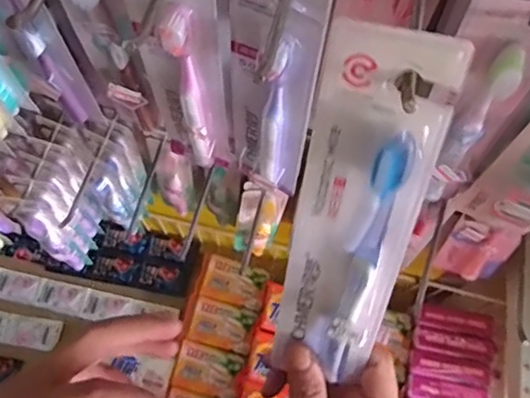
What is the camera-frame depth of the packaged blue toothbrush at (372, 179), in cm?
28.1
